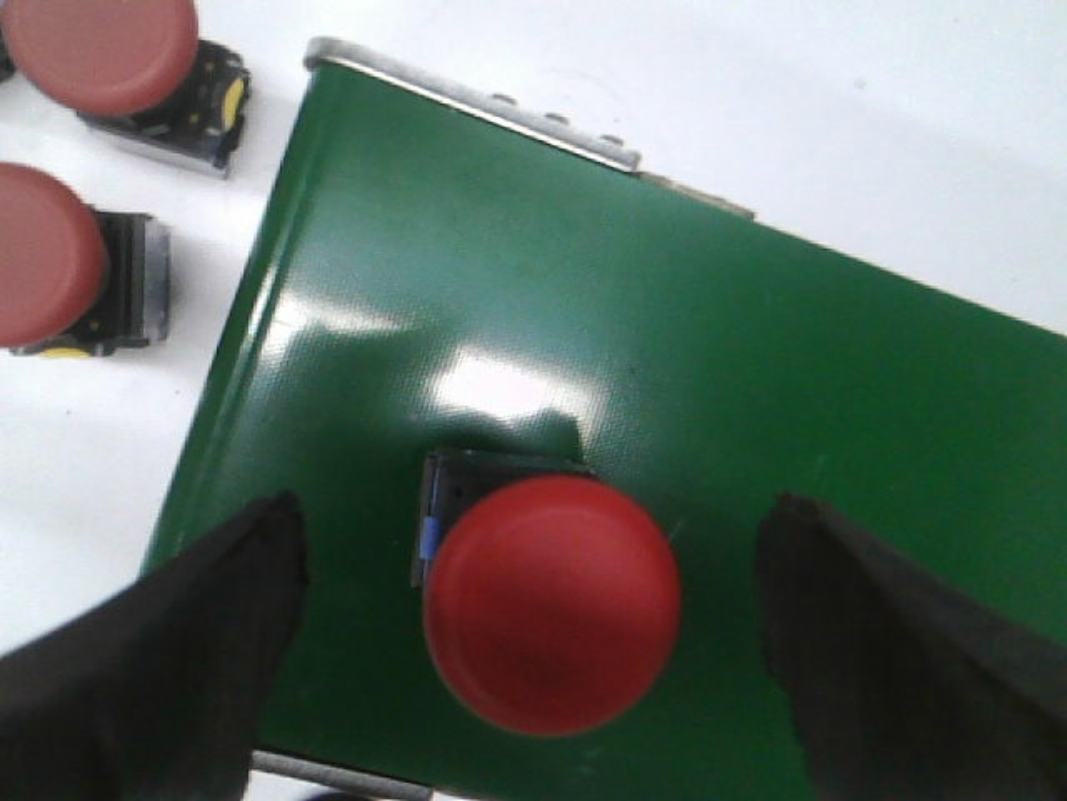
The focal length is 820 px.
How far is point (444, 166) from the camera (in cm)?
18.8
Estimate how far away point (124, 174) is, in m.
0.242
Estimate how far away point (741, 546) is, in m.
0.203
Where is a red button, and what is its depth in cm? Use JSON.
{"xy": [554, 608], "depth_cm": 12.9}
